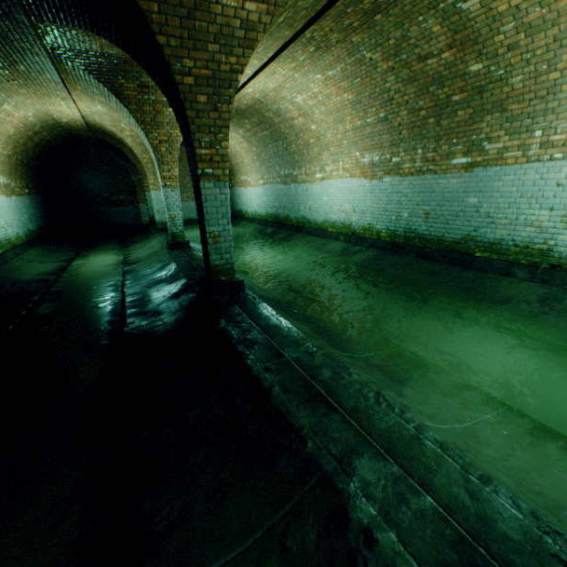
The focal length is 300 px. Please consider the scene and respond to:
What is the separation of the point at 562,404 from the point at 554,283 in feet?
8.95

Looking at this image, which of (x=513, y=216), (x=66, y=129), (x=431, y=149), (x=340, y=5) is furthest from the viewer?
(x=66, y=129)

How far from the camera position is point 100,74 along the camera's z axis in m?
6.42

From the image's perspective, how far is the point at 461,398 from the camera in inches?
114

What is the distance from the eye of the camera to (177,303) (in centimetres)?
522

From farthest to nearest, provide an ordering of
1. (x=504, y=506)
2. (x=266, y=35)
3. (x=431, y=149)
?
(x=431, y=149), (x=266, y=35), (x=504, y=506)

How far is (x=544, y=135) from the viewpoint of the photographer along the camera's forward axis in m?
4.69

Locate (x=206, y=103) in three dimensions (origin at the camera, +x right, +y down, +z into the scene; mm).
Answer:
(-1057, -2443, 4059)

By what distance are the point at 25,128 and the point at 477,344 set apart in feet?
45.9

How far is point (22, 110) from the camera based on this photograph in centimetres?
864

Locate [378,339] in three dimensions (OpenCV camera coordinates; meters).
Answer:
(1.29, 0.76, 4.08)

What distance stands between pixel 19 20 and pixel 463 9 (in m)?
6.65

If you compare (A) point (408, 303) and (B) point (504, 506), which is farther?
(A) point (408, 303)

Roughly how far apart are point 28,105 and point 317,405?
37.9 ft

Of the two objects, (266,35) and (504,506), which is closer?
(504,506)

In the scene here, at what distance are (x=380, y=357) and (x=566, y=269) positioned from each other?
3.66 metres

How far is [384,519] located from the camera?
154 centimetres

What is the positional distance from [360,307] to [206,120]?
3928mm

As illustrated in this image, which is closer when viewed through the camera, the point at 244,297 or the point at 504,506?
the point at 504,506

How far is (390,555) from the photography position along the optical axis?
1.40 m

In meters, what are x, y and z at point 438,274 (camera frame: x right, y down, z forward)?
(3.21, -0.19, 6.25)

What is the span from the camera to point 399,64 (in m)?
5.86

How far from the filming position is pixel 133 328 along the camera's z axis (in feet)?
15.4
